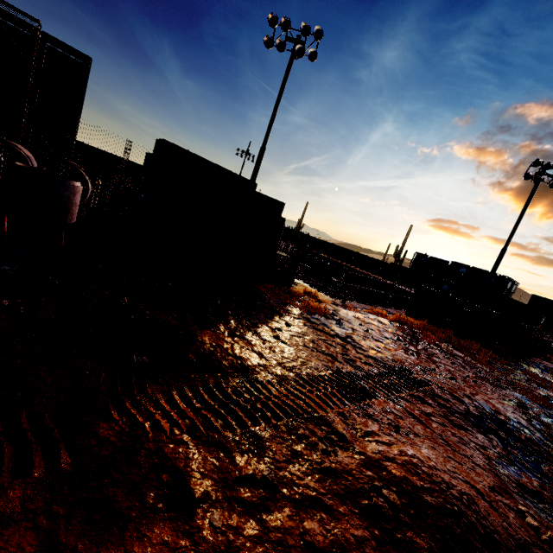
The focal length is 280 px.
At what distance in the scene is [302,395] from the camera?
3656 millimetres

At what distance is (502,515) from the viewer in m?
2.73

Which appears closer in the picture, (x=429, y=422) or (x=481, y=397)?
(x=429, y=422)

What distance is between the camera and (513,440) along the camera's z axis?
15.6ft

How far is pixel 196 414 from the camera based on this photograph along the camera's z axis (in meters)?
2.75

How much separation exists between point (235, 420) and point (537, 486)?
14.1ft

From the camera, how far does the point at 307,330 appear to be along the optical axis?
656cm

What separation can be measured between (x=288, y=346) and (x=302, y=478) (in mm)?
2811

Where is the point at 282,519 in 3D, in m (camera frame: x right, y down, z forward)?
(0.04, 1.72, 1.95)

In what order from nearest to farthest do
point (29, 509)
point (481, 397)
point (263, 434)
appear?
point (29, 509)
point (263, 434)
point (481, 397)

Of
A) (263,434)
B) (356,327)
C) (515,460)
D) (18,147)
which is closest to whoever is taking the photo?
(263,434)

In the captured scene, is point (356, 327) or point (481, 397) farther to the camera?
point (356, 327)

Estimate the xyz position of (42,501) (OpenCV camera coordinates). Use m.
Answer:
(-1.45, 1.40, 1.72)

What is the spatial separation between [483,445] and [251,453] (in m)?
3.93

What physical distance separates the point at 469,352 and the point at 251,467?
11356mm

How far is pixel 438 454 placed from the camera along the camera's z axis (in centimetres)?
337

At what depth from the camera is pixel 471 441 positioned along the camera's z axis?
13.8 ft

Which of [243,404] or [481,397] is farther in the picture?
[481,397]

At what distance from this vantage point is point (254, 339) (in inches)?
193

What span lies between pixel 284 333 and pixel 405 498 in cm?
353

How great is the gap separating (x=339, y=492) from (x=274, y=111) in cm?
1639

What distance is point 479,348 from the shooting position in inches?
463

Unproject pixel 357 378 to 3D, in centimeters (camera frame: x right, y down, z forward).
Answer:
(138, 174, 473)
